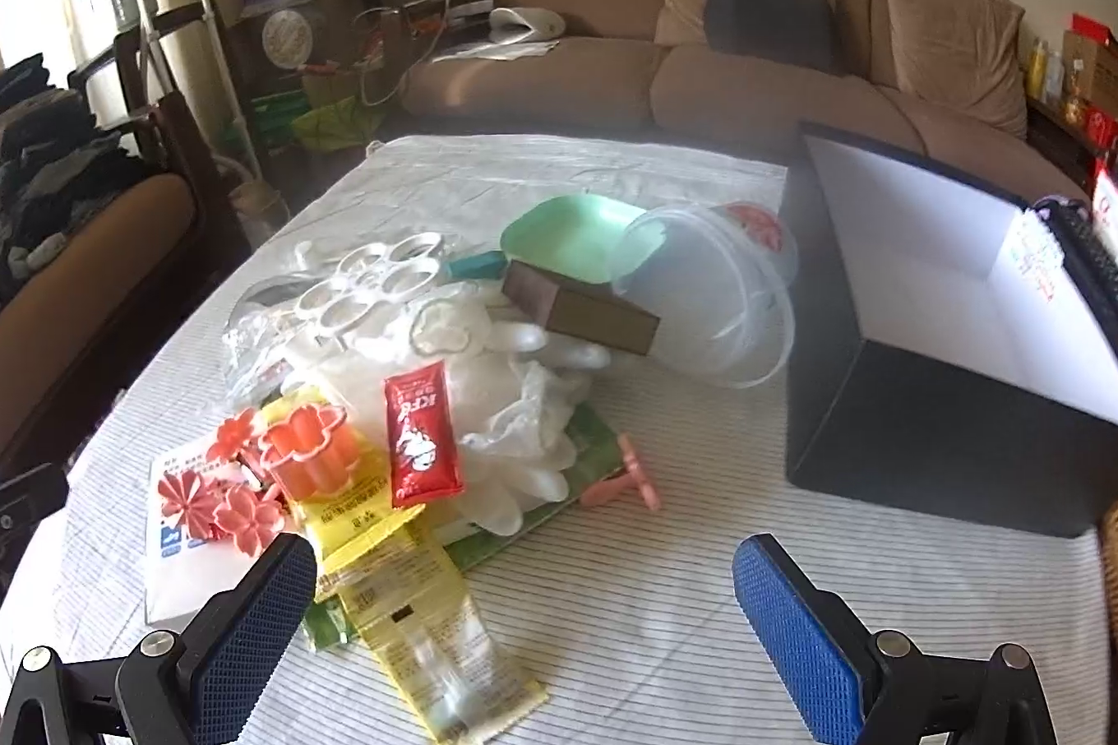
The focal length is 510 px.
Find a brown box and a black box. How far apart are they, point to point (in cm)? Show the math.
Brown box: at (565, 306), depth ≈ 26.6 cm
Black box: at (953, 384), depth ≈ 16.9 cm
Difference in the image plane ≈ 17.9 cm
Depth difference = 26.6 - 16.9 = 9.7 cm
Distance = √(difference in the image plane² + depth difference²) = √(17.9² + 9.7²) = 20.4 cm
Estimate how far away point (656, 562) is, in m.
0.247
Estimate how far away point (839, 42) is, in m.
0.913
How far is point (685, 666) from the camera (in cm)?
20.8
